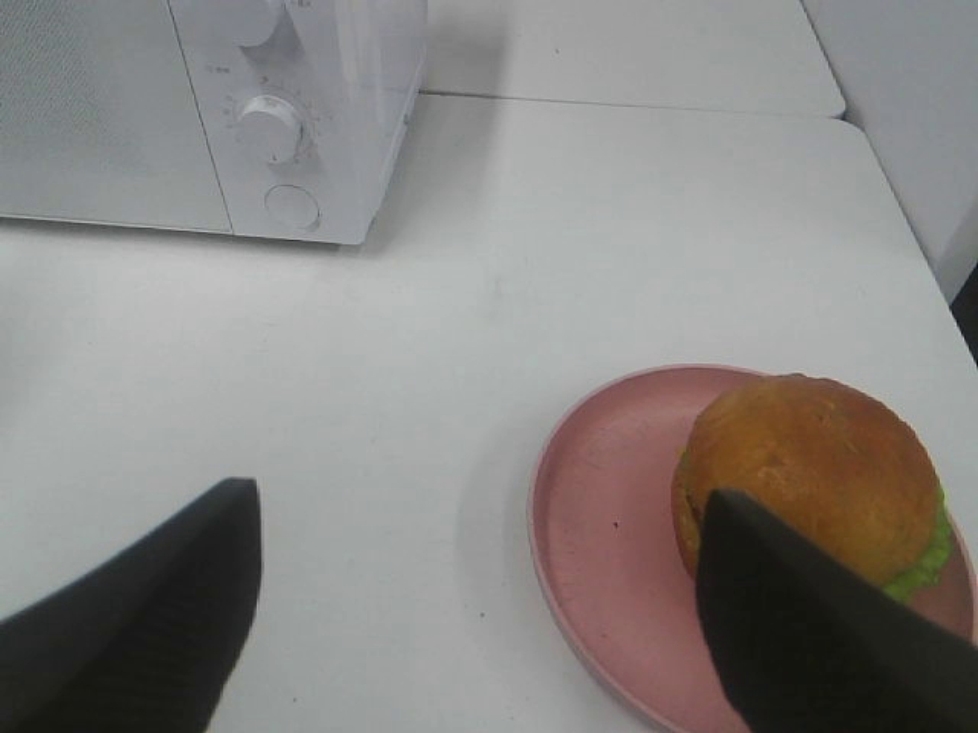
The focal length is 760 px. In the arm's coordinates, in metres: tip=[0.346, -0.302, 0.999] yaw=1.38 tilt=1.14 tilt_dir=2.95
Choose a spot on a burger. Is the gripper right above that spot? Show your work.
Burger: pixel (810, 464)
Spot straight below the gripper: below the picture
Offset right in the picture ≈ 0.132 m
Offset up in the picture ≈ 0.112 m
Picture right, in the arm's axes = (cos(yaw), sin(yaw)) = (cos(1.38), sin(1.38)) = (0.190, 0.982)
Picture up, in the arm's axes = (-sin(yaw), cos(yaw)) = (-0.982, 0.190)
Move = offset right × picture right + offset up × picture up = 0.132 × (0.190, 0.982) + 0.112 × (-0.982, 0.190) = (-0.085, 0.151) m
Goal = tip + move = (0.346, -0.302) + (-0.085, 0.151) = (0.261, -0.151) m
Length of the move = √((-0.085)² + 0.151²) = 0.173 m
Lined up (within 0.02 m)? 0.173 ≥ 0.02, so no
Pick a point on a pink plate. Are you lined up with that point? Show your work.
Pink plate: pixel (602, 506)
Spot straight below the gripper: below the picture
Offset right in the picture ≈ 0.070 m
Offset up in the picture ≈ 0.154 m
Picture right, in the arm's axes = (cos(yaw), sin(yaw)) = (cos(1.38), sin(1.38)) = (0.190, 0.982)
Picture up, in the arm's axes = (-sin(yaw), cos(yaw)) = (-0.982, 0.190)
Move = offset right × picture right + offset up × picture up = 0.070 × (0.190, 0.982) + 0.154 × (-0.982, 0.190) = (-0.138, 0.098) m
Goal = tip + move = (0.346, -0.302) + (-0.138, 0.098) = (0.208, -0.204) m
Length of the move = √((-0.138)² + 0.098²) = 0.169 m
Lined up (within 0.02 m)? 0.169 ≥ 0.02, so no
